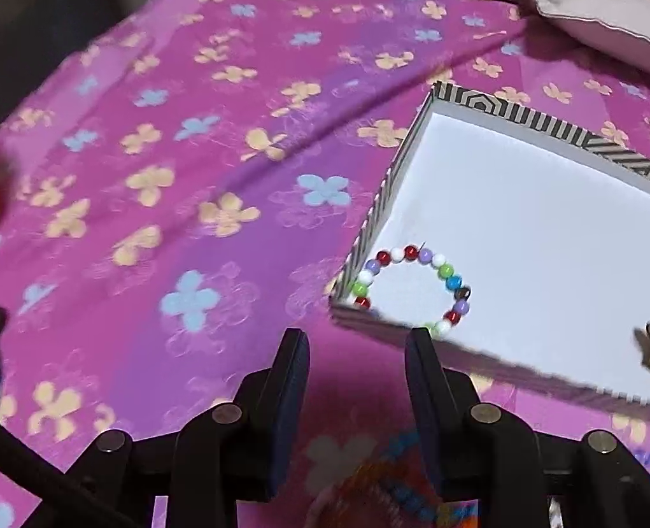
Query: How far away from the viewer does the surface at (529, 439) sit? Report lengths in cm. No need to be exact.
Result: Roughly 6 cm from the viewpoint.
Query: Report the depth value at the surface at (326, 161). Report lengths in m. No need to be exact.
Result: It's roughly 0.31 m from the lens.
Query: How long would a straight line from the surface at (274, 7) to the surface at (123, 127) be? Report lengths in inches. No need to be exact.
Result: 12 in or so.
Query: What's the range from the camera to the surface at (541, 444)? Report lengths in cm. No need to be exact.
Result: I'd say 7 cm.
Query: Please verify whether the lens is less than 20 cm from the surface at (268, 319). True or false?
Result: False
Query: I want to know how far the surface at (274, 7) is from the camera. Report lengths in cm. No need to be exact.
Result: 48 cm, roughly.
